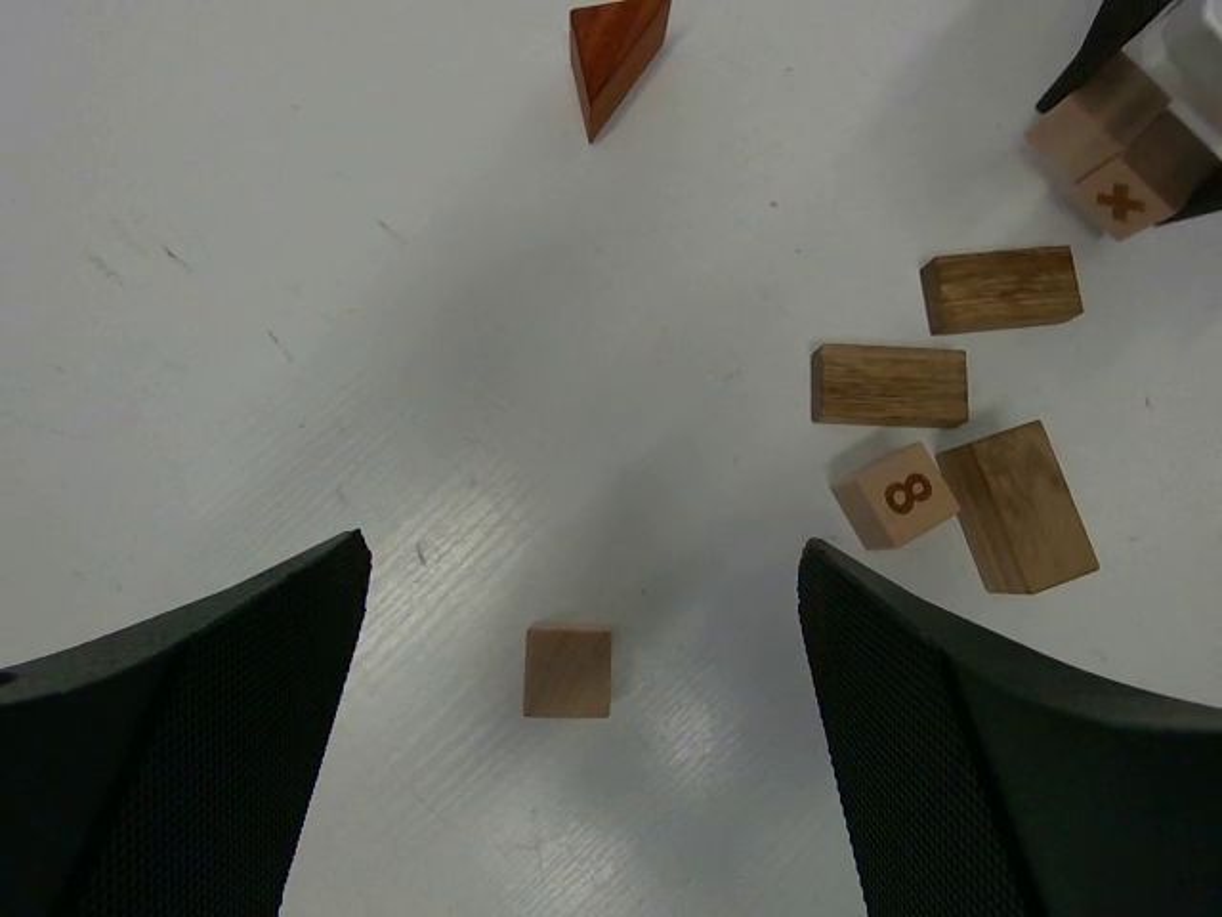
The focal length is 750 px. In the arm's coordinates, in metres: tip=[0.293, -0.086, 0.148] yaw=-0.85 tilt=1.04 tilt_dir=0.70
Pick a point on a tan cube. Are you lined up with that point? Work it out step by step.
Tan cube: at (898, 497)
Going straight down, the gripper lands at: (583, 567)
Error right in the picture ≈ 0.116 m
Error up in the picture ≈ 0.026 m
Picture right, in the arm's axes = (cos(yaw), sin(yaw)) = (cos(-0.85), sin(-0.85)) = (0.660, -0.751)
Picture up, in the arm's axes = (-sin(yaw), cos(yaw)) = (0.751, 0.660)
Move = error right * picture right + error up * picture up = 0.116 * (0.660, -0.751) + 0.026 * (0.751, 0.660) = (0.096, -0.070) m
New position = tip + move = (0.293, -0.086) + (0.096, -0.070) = (0.389, -0.156) m
Distance to move = sqrt(0.096^2 + (-0.070)^2) = 0.119 m
Lined up (within 0.02 m)? 0.119 >= 0.02, so no
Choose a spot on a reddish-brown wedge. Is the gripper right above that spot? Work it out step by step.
Reddish-brown wedge: at (617, 39)
Going straight down, the gripper lands at: (583, 567)
Error right in the picture ≈ 0.011 m
Error up in the picture ≈ 0.205 m
Picture right, in the arm's axes = (cos(yaw), sin(yaw)) = (cos(-0.85), sin(-0.85)) = (0.660, -0.751)
Picture up, in the arm's axes = (-sin(yaw), cos(yaw)) = (0.751, 0.660)
Move = error right * picture right + error up * picture up = 0.011 * (0.660, -0.751) + 0.205 * (0.751, 0.660) = (0.161, 0.127) m
New position = tip + move = (0.293, -0.086) + (0.161, 0.127) = (0.454, 0.041) m
Distance to move = sqrt(0.161^2 + 0.127^2) = 0.205 m
Lined up (within 0.02 m)? 0.205 >= 0.02, so no
